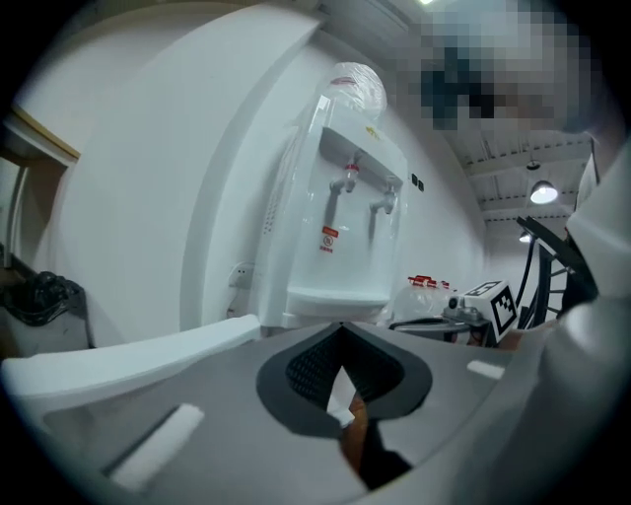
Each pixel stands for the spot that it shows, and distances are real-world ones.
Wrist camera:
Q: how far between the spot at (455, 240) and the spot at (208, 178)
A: The distance of the spot at (455, 240) from the spot at (208, 178) is about 268.7 centimetres.
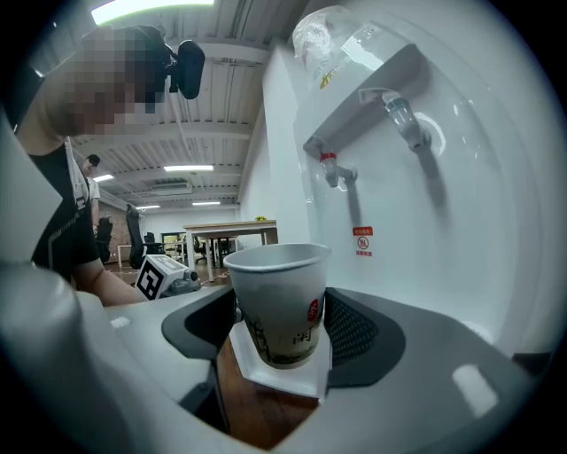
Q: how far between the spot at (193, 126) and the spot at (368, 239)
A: The distance of the spot at (193, 126) from the spot at (368, 239) is about 323.9 centimetres.
